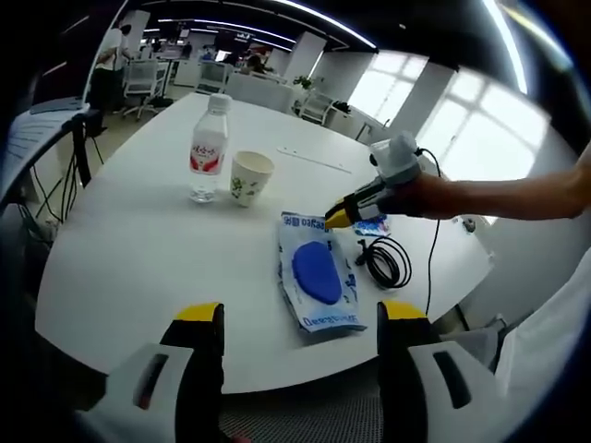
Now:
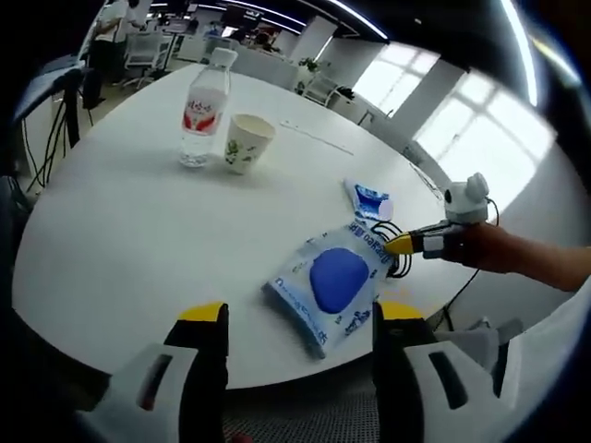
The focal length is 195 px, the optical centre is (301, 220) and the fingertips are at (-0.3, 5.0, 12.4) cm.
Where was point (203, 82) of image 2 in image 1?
[204, 126]
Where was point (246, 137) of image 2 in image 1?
[248, 175]
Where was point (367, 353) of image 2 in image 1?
[373, 357]
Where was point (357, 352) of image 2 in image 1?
[363, 356]
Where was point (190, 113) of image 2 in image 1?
[196, 156]
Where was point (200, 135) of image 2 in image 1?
[207, 174]
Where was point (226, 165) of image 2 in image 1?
[233, 199]
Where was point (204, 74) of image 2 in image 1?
[204, 119]
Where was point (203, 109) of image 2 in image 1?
[207, 152]
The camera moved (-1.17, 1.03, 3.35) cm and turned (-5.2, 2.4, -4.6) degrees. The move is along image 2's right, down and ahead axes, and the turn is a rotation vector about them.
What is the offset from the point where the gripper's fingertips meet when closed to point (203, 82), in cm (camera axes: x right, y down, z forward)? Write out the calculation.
In image 1: (204, 126)
Lens distortion: too large to triangulate
Depth by eye: about 16.6 cm
Right of the camera: about -11.6 cm
Down from the camera: about -16.3 cm
From the fingertips = (right, down, depth) - fingertips = (-11.6, -16.3, 16.6) - (-0.3, 5.0, 12.4) = (-11.3, -21.3, 4.2) cm
Is that point where the fingertips would close? no
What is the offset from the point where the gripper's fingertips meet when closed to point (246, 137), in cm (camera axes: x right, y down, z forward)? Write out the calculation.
In image 1: (248, 175)
Lens distortion: too large to triangulate
Depth by eye: about 24.2 cm
Right of the camera: about -7.6 cm
Down from the camera: about -11.3 cm
From the fingertips = (right, down, depth) - fingertips = (-7.6, -11.3, 24.2) - (-0.3, 5.0, 12.4) = (-7.3, -16.3, 11.8) cm
Is that point where the fingertips would close? no
